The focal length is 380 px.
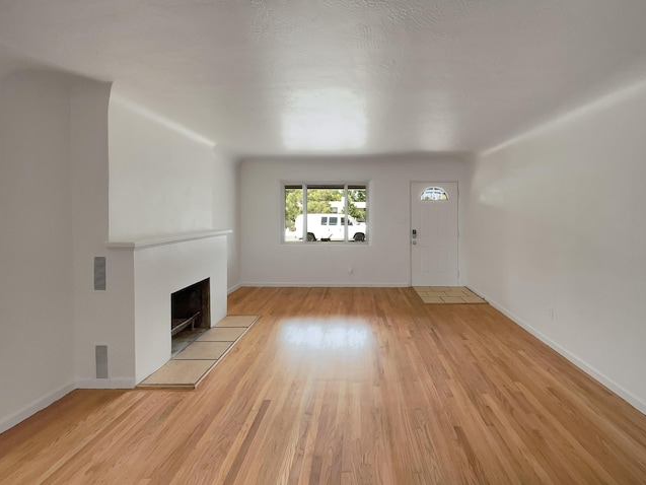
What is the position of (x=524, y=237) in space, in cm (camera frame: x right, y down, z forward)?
(246, -6, 466)

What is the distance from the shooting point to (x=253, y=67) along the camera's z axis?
8.35 feet

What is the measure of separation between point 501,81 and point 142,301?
3.27 meters

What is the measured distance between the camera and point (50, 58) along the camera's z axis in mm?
2377

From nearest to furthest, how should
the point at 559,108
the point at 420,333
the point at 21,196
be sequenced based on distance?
the point at 21,196 → the point at 559,108 → the point at 420,333

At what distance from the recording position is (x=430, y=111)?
366 centimetres

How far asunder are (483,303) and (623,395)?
3.03 metres

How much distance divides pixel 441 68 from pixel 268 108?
5.33ft

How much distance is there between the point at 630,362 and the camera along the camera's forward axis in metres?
2.84

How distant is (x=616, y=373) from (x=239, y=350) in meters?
3.28

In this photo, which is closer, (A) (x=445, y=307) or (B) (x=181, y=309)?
(B) (x=181, y=309)

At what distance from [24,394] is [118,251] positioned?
1124 mm

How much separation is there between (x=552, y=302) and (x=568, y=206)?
1.03 metres

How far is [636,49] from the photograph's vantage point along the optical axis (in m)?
2.20

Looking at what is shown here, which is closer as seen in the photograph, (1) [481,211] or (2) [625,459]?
(2) [625,459]

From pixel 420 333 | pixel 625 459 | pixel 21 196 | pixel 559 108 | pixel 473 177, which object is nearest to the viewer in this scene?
pixel 625 459

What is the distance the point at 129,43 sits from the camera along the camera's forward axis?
219cm

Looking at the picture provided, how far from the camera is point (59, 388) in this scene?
9.45 ft

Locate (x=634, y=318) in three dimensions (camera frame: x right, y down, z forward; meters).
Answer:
(2.29, 0.56, 2.81)

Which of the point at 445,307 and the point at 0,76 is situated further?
the point at 445,307

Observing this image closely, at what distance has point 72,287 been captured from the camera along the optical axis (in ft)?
9.84

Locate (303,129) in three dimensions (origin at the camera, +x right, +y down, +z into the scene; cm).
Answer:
(-22, -132, 446)

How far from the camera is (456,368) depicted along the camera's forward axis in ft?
11.2
